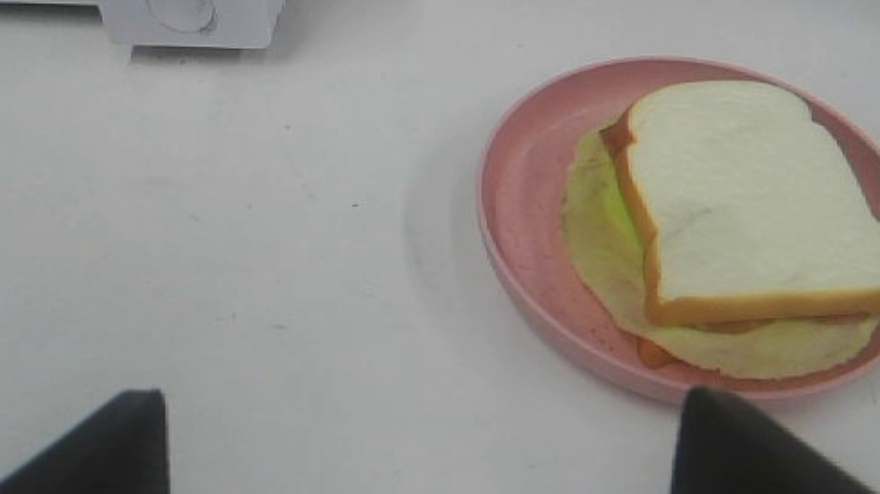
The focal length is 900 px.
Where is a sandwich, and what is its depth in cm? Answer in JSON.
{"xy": [724, 236], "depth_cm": 38.8}
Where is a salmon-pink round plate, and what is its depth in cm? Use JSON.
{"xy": [528, 151], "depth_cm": 47.3}
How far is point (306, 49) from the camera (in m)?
0.541
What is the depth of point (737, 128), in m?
0.429
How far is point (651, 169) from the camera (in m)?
0.413
